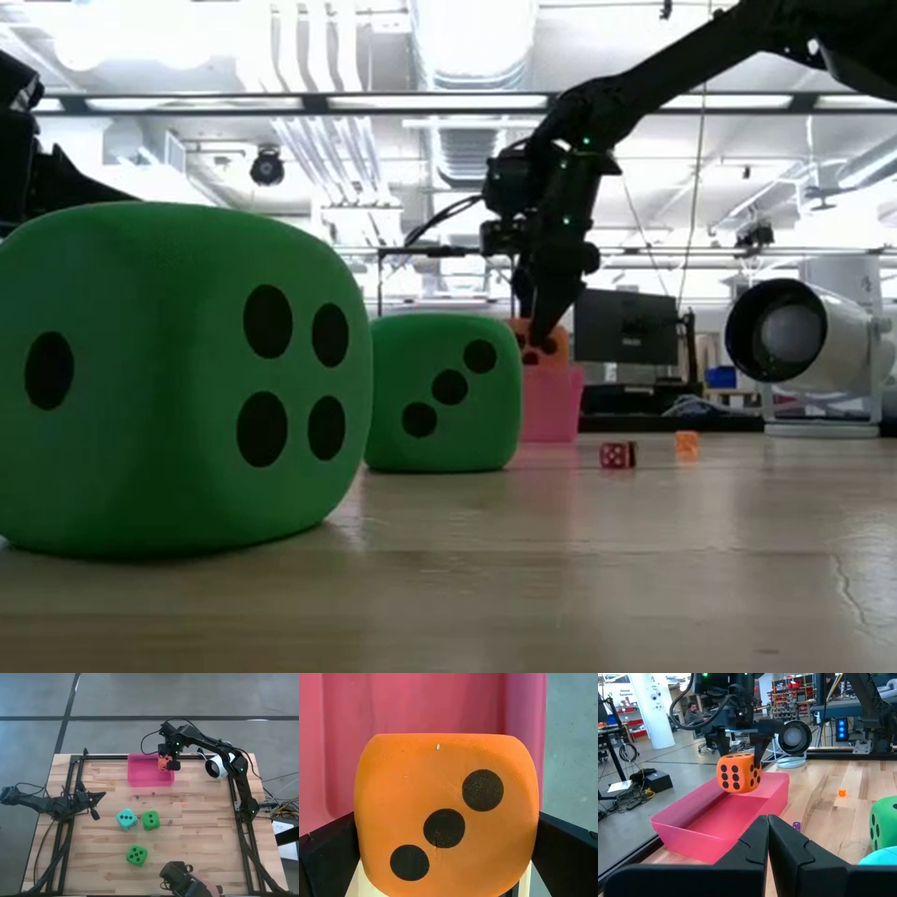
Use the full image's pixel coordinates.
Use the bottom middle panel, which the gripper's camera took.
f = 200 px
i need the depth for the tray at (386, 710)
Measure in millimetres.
Maybe 189 millimetres.
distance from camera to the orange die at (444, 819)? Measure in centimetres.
The depth is 8.1 centimetres.
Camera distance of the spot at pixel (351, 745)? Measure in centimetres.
About 18.7 centimetres.
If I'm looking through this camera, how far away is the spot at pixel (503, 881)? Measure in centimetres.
I'd estimate 9.0 centimetres.
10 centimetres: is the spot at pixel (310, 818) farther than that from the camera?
yes
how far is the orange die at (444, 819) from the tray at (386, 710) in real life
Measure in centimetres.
Somewhere around 14.9 centimetres.
